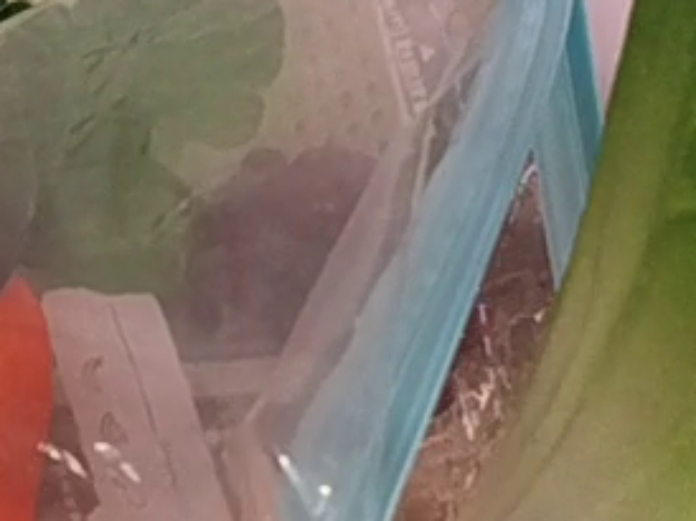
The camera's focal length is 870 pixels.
1. Calculate the distance from pixel [544, 461] to pixel [659, 359]. Answer in m. Round it.
0.02
2. Guess how far pixel [608, 6] is from the lens. Answer in m. Round it.
0.73
3. How much is the distance from pixel [654, 430] to pixel [608, 6] in m? Round it.
0.73
4. How far off is pixel [659, 359] from whoever took this picture in m? Round it.
0.08
5. In this picture, how far from the camera is pixel [590, 326] in m? Round it.
0.08
6. From the camera, how far is pixel [631, 367] in m? Round it.
0.08
7. From where this photo was taken, how far away is pixel [654, 430] in m? Round it.
0.08
8. what depth is pixel [544, 461] at
Answer in m. Round it.
0.09
